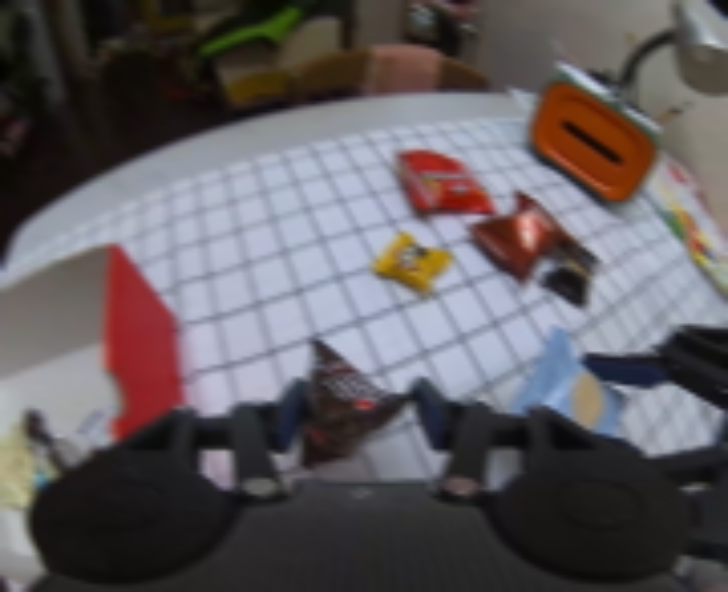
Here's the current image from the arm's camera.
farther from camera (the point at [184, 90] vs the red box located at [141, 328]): the point at [184, 90]
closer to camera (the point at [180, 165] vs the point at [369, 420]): the point at [369, 420]
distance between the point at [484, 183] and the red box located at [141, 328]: 39.8cm
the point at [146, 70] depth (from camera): 214.5cm
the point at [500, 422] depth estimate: 8.7cm
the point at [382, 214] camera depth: 34.9cm
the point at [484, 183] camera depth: 39.1cm
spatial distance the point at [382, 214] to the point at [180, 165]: 28.1cm
